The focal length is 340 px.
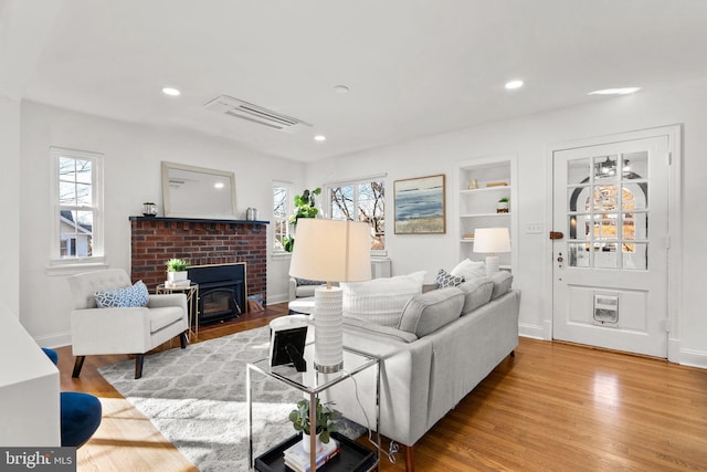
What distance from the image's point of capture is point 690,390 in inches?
99.3

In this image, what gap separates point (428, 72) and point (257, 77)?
1.45 metres

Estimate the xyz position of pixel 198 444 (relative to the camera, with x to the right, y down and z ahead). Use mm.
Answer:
(-852, 1146, 1856)

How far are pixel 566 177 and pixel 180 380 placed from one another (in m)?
4.16

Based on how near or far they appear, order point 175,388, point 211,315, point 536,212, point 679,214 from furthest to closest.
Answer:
point 211,315 > point 536,212 > point 679,214 > point 175,388

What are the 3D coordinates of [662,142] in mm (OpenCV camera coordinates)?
(2879, -876, 3154)

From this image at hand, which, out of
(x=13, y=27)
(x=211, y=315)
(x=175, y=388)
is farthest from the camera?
(x=211, y=315)

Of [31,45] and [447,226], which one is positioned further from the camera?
[447,226]

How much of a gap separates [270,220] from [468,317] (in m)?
4.14

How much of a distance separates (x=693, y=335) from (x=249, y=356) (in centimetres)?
403

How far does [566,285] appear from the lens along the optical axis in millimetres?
3641

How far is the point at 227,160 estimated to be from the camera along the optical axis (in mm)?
5047

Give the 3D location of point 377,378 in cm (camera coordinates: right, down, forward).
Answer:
(12, 71, 169)

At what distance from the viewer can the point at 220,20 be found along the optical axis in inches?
84.6

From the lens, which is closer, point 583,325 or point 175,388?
point 175,388

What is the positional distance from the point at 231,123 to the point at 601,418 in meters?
4.40

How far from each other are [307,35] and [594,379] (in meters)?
3.40

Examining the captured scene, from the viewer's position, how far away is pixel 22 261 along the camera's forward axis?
336 centimetres

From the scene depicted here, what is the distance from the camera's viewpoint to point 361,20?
7.09 ft

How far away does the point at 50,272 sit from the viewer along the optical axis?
3.53 m

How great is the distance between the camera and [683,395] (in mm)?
2451

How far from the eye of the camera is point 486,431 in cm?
199

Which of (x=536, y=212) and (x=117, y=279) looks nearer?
(x=117, y=279)
